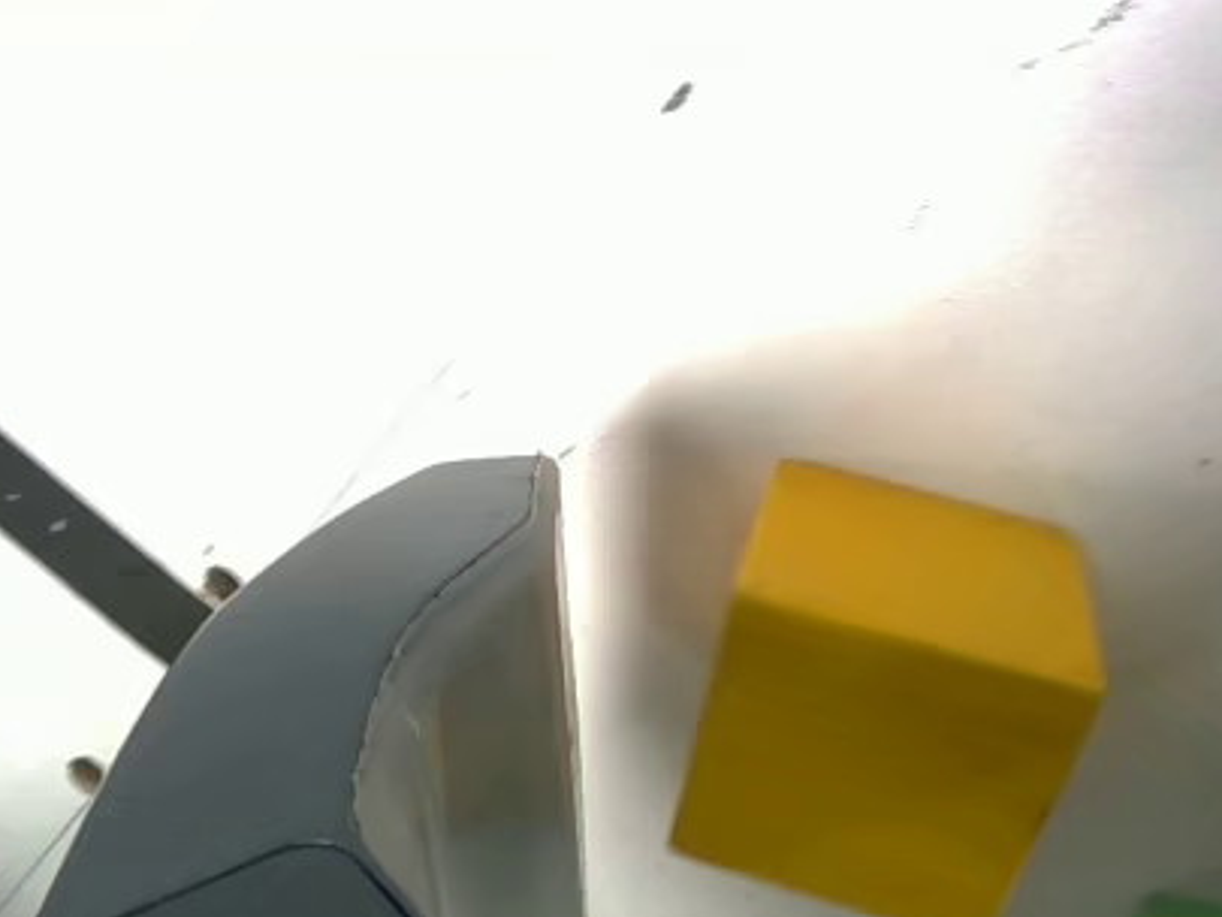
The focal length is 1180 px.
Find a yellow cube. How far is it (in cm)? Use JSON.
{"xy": [903, 698], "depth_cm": 12.8}
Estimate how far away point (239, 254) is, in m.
0.172
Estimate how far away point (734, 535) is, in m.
0.170
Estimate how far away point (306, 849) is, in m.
0.074
